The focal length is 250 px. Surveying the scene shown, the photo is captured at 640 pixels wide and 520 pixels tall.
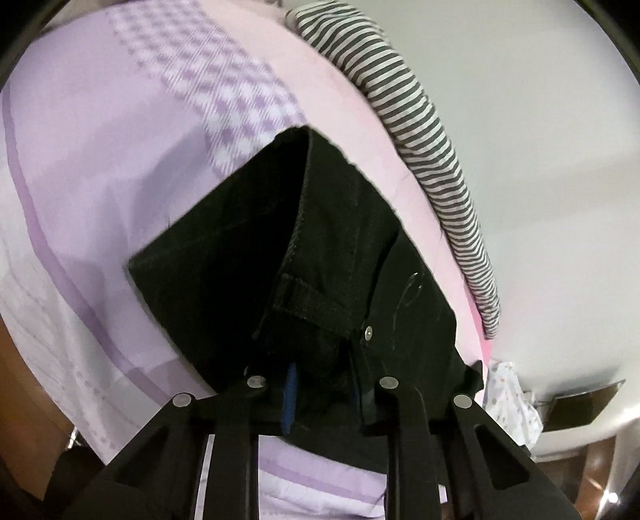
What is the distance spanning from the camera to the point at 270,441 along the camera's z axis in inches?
5.23

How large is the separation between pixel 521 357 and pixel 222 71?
4.567 feet

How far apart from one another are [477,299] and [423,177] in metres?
0.412

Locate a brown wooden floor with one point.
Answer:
(24, 400)

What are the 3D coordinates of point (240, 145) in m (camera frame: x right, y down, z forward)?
(-0.063, -0.097, 0.168)

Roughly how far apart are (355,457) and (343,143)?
346 millimetres

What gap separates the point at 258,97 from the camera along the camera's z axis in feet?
0.611

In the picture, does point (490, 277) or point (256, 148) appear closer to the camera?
point (256, 148)

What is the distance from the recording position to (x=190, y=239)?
120 millimetres

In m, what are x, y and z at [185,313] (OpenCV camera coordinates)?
(-0.071, 0.023, 0.115)

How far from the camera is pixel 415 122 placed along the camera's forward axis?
13.06 inches

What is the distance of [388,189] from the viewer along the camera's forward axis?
1.088 ft

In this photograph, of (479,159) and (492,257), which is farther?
(492,257)

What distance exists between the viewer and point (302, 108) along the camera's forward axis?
23.1 centimetres

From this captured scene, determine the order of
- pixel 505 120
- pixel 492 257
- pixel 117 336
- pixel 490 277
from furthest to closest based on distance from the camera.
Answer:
pixel 492 257, pixel 490 277, pixel 505 120, pixel 117 336

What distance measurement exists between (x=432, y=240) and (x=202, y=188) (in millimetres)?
400

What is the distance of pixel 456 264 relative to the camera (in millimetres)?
526

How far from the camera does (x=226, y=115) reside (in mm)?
160
